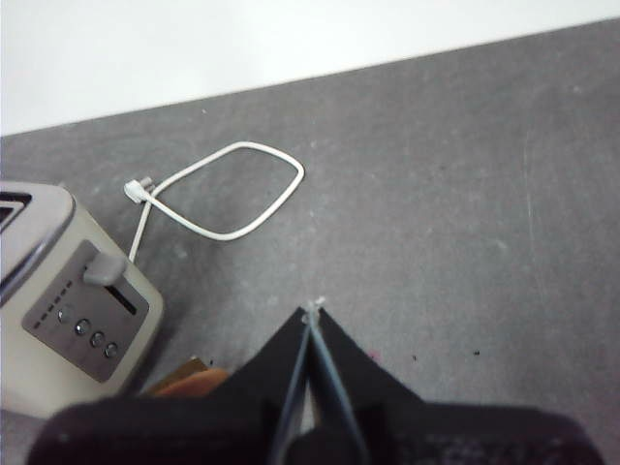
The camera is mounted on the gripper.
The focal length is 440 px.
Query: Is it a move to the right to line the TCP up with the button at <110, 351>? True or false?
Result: false
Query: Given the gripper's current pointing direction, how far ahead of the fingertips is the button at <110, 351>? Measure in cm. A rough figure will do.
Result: around 20 centimeters
